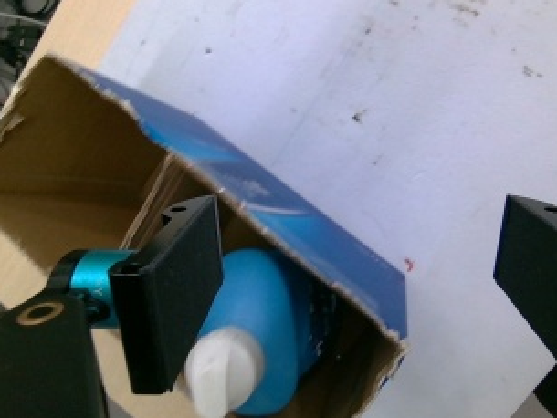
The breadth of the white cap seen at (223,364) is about 0.032 metres.
